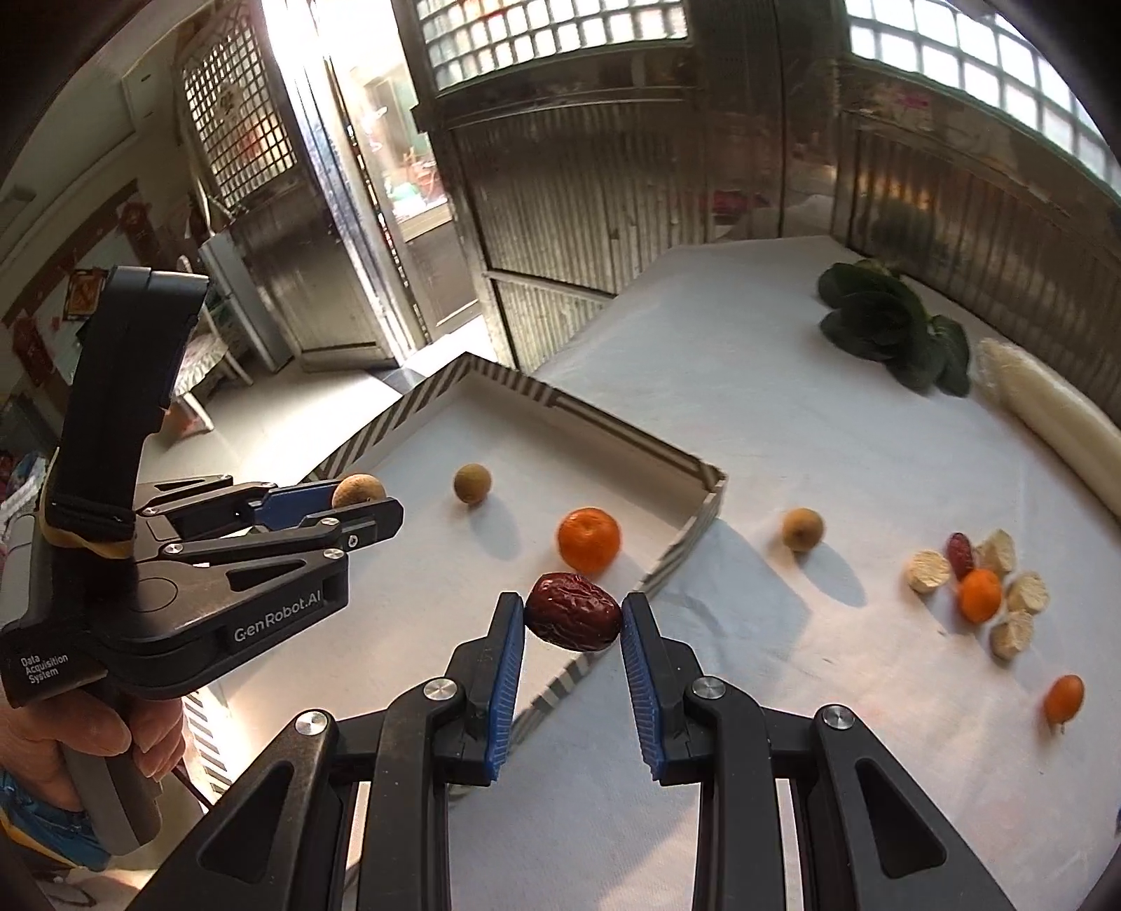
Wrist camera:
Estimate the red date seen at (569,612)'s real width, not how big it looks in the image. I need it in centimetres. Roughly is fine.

3 centimetres.

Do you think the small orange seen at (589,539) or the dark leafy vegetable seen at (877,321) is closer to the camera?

The small orange.

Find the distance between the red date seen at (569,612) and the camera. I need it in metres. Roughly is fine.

0.11 metres.

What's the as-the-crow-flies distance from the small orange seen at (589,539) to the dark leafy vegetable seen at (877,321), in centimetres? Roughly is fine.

34 centimetres.

